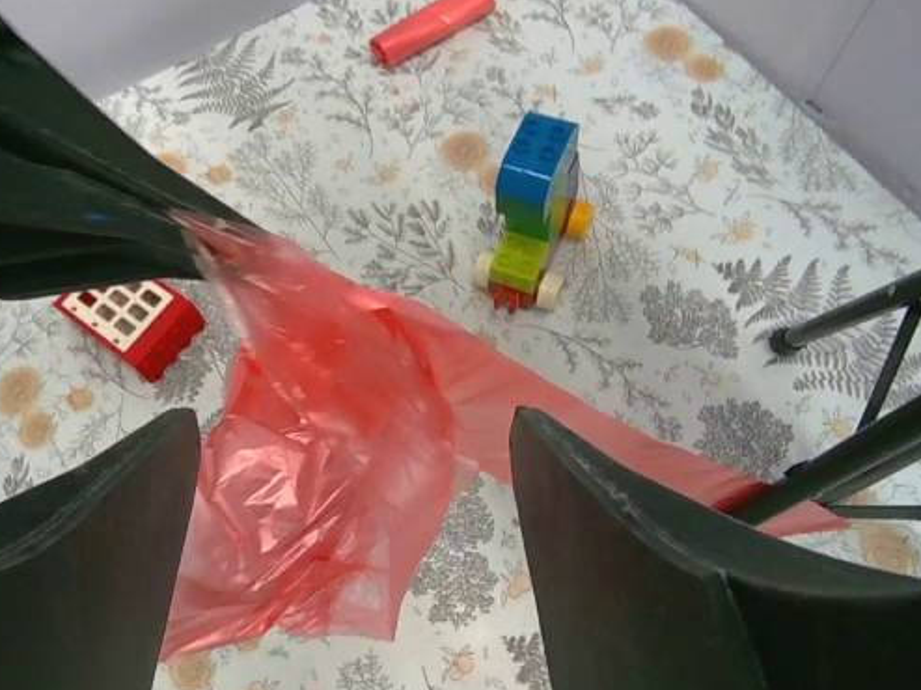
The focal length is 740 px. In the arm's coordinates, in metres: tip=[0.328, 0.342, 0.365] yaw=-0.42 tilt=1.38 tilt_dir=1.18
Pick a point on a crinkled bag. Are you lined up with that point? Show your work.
Crinkled bag: at (366, 411)
Spot straight below the gripper: (440, 631)
Error right in the image ≈ -0.004 m
Error up in the image ≈ 0.021 m
Image right, in the arm's axes = (cos(yaw), sin(yaw)) = (cos(-0.42), sin(-0.42)) = (0.913, -0.408)
Image up, in the arm's axes = (-sin(yaw), cos(yaw)) = (0.408, 0.913)
Move = error right × image right + error up × image up = -0.004 × (0.913, -0.408) + 0.021 × (0.408, 0.913) = (0.005, 0.021) m
Goal = tip + move = (0.328, 0.342) + (0.005, 0.021) = (0.333, 0.363) m
Distance to move = √(0.005² + 0.021²) = 0.022 m
Lined up (within 0.02 m)? 0.022 ≥ 0.02, so no
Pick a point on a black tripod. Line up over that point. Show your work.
Black tripod: at (888, 442)
Spot straight below the gripper: (440, 631)
Error right in the image ≈ 0.175 m
Error up in the image ≈ 0.037 m
Image right, in the arm's axes = (cos(yaw), sin(yaw)) = (cos(-0.42), sin(-0.42)) = (0.913, -0.408)
Image up, in the arm's axes = (-sin(yaw), cos(yaw)) = (0.408, 0.913)
Move = error right × image right + error up × image up = 0.175 × (0.913, -0.408) + 0.037 × (0.408, 0.913) = (0.175, -0.038) m
Goal = tip + move = (0.328, 0.342) + (0.175, -0.038) = (0.503, 0.304) m
Distance to move = √(0.175² + (-0.038)²) = 0.179 m
Lined up before the move (within 0.02 m)? 0.179 ≥ 0.02, so no
